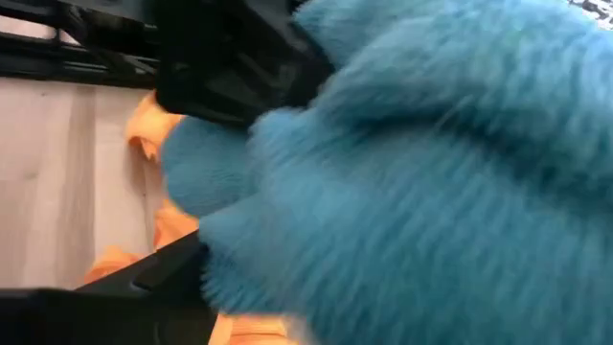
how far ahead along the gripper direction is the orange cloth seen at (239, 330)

Still 8.4 centimetres.

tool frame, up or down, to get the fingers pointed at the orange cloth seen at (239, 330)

In the gripper frame, the vertical direction toward the orange cloth seen at (239, 330) is down.

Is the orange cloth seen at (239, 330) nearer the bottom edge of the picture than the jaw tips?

Yes.

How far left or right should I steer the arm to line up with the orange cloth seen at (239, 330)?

Roughly 6.4 centimetres to the left for the orange cloth seen at (239, 330).

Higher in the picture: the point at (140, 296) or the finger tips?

In the picture, the finger tips appear higher than the point at (140, 296).

